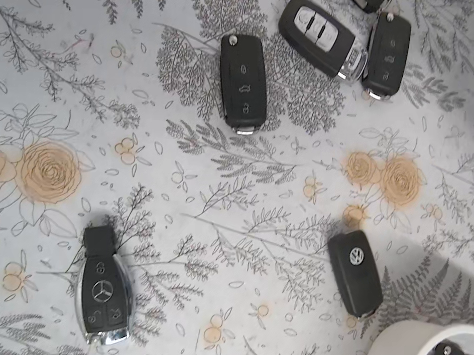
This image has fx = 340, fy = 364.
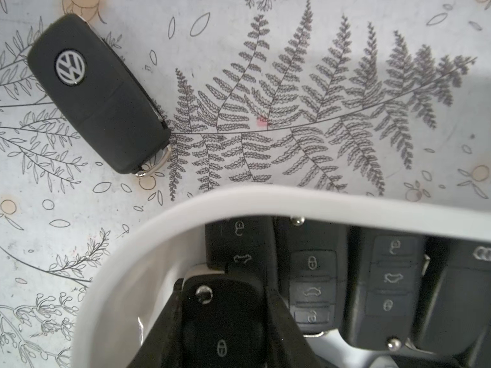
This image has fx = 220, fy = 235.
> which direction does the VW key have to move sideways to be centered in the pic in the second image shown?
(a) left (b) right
b
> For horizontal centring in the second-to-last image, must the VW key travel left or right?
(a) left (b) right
a
